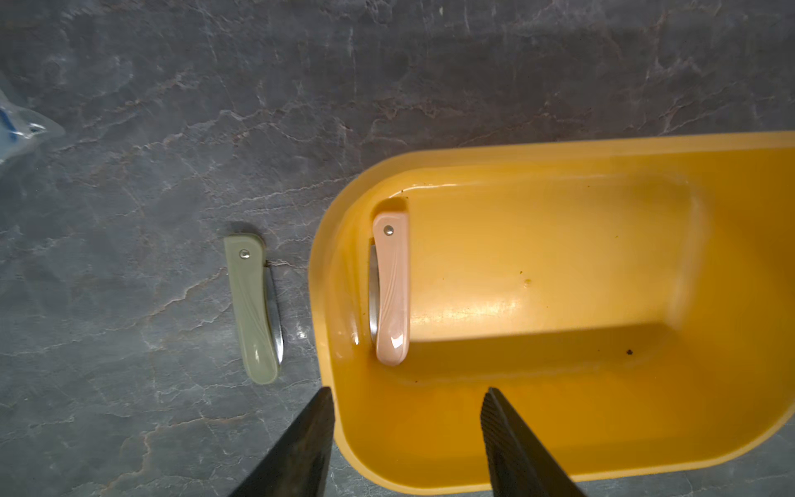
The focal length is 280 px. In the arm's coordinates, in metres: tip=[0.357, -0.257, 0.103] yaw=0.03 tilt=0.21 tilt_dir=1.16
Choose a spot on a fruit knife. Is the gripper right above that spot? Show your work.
Fruit knife: pixel (391, 293)
Spot straight below the gripper: (391, 295)
Gap right in the picture ≈ 0.000 m
Gap up in the picture ≈ 0.002 m
Picture right, in the arm's axes = (cos(yaw), sin(yaw)) = (cos(0.03), sin(0.03)) = (1.000, 0.030)
Picture up, in the arm's axes = (-sin(yaw), cos(yaw)) = (-0.030, 1.000)
Move = gap right · picture right + gap up · picture up = 0.000 · (1.000, 0.030) + 0.002 · (-0.030, 1.000) = (0.000, 0.002) m
Goal = tip + move = (0.357, -0.257) + (0.000, 0.002) = (0.357, -0.255) m
Distance to move = √(0.000² + 0.002²) = 0.002 m
Lined up (within 0.02 m)? 0.002 < 0.02, so yes
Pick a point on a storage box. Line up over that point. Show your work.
Storage box: pixel (430, 430)
Spot straight below the gripper: (391, 295)
Gap right in the picture ≈ 0.019 m
Gap up in the picture ≈ -0.064 m
Picture right, in the arm's axes = (cos(yaw), sin(yaw)) = (cos(0.03), sin(0.03)) = (1.000, 0.030)
Picture up, in the arm's axes = (-sin(yaw), cos(yaw)) = (-0.030, 1.000)
Move = gap right · picture right + gap up · picture up = 0.019 · (1.000, 0.030) + (-0.064) · (-0.030, 1.000) = (0.021, -0.063) m
Goal = tip + move = (0.357, -0.257) + (0.021, -0.063) = (0.378, -0.320) m
Distance to move = √(0.021² + (-0.063)²) = 0.066 m
Lined up before the move (within 0.02 m)? 0.066 ≥ 0.02, so no
